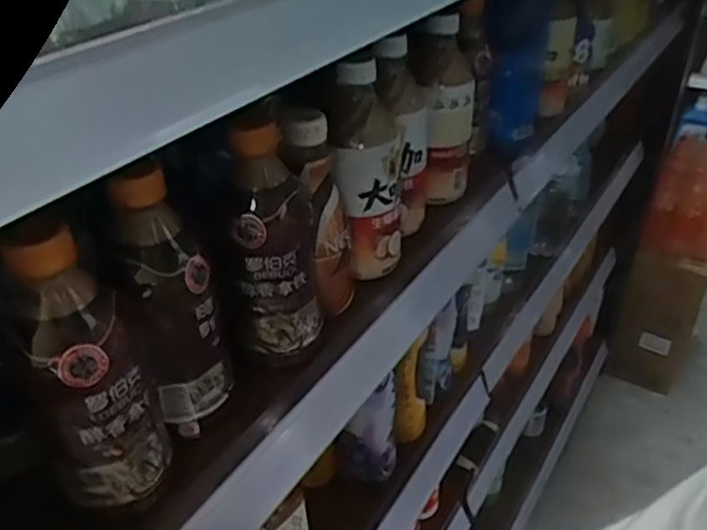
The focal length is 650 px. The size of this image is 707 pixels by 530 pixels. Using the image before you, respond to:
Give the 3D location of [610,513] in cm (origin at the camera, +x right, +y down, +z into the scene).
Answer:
(61.8, 59.8, 155.1)

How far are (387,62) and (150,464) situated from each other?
35.7 cm

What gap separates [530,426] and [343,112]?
1.010 meters

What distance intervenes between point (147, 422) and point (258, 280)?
112mm

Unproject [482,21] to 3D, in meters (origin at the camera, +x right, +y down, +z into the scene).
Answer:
(0.129, -0.244, 0.645)

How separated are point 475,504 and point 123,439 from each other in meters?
1.099

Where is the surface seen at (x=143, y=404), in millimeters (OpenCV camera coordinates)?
(-111, 74, 342)

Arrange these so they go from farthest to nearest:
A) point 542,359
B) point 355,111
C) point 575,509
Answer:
point 575,509
point 542,359
point 355,111

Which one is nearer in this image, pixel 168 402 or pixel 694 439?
pixel 168 402

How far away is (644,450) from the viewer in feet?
5.452

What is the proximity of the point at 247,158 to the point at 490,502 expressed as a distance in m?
1.118

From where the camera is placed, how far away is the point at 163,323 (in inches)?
14.41

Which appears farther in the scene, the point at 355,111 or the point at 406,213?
the point at 406,213

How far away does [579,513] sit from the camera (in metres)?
1.532

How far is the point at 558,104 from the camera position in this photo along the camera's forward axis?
0.810 m

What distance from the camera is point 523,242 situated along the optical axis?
1.061 meters

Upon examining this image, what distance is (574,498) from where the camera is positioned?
61.66 inches

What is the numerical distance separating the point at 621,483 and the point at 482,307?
972mm

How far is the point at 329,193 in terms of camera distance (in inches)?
18.91

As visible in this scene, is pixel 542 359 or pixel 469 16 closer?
pixel 469 16

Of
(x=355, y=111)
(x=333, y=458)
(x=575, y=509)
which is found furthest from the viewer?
(x=575, y=509)

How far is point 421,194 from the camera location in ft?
2.029

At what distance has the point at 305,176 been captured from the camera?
1.498 feet
